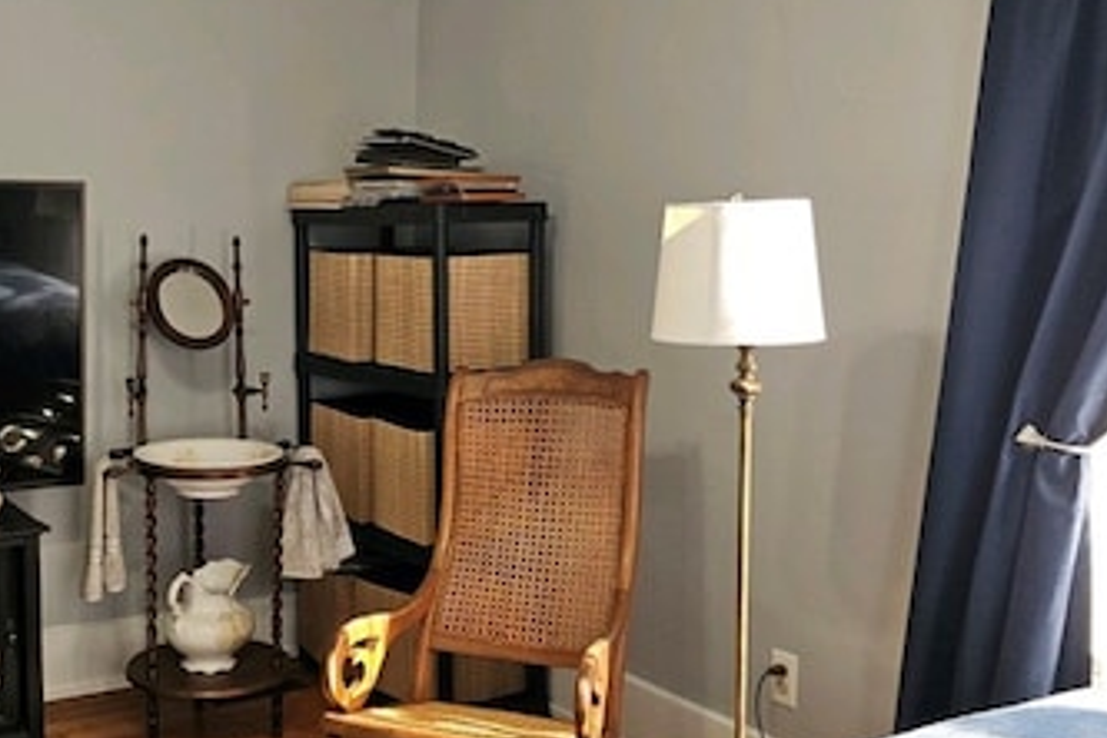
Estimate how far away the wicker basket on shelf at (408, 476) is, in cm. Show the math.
Endpoints: (404, 426), (404, 539)
Actual size ~ 30.4 cm
Size in the image = 539 - 426 = 113 px
Focal length ~ 1450 px
Distance = focal length * actual size / size in the image = 1450 * 30.4 / 113 = 390.1 cm
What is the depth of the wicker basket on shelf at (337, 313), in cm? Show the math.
Endpoints: (341, 251), (341, 360)
Actual size ~ 30.9 cm
Size in the image = 360 - 251 = 109 px
Distance = focal length * actual size / size in the image = 1450 * 30.9 / 109 = 411.1 cm
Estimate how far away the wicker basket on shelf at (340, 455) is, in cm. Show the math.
Endpoints: (349, 414), (352, 520)
Actual size ~ 30.2 cm
Size in the image = sqrt((352 - 349)**2 + (520 - 414)**2) = 106 px
Distance = focal length * actual size / size in the image = 1450 * 30.2 / 106 = 413.1 cm
